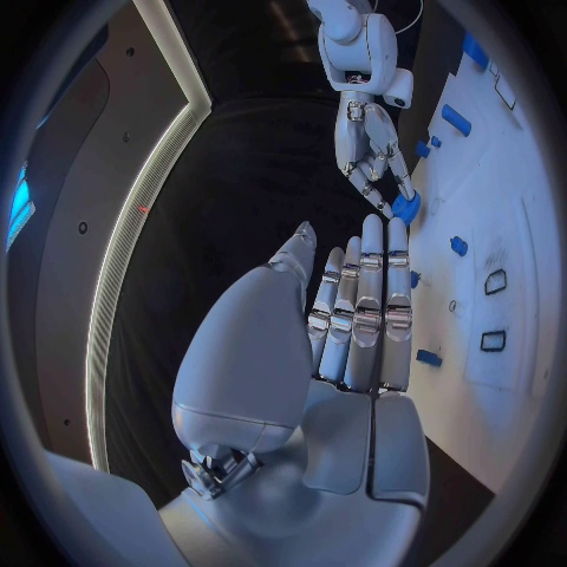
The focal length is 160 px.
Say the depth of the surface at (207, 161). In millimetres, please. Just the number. 811
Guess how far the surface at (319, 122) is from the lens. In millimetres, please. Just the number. 707
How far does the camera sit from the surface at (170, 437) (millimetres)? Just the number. 591
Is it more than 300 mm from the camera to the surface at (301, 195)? yes
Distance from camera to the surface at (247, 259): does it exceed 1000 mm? no
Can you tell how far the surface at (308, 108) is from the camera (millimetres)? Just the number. 741
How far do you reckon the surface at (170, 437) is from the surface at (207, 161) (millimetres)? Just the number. 1307
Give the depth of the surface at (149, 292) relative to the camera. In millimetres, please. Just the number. 754
